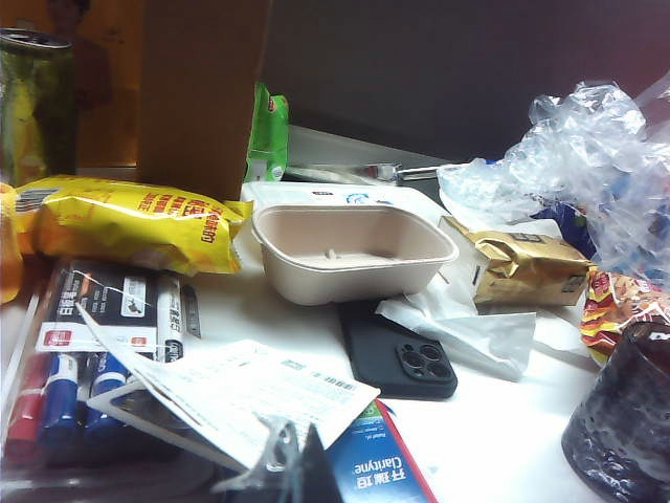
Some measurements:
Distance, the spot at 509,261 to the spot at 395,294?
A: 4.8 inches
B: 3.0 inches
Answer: A
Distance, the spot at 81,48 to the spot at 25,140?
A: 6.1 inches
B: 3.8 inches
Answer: B
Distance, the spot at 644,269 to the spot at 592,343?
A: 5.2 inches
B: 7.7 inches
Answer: B
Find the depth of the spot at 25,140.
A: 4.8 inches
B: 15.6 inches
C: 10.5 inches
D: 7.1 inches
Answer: B
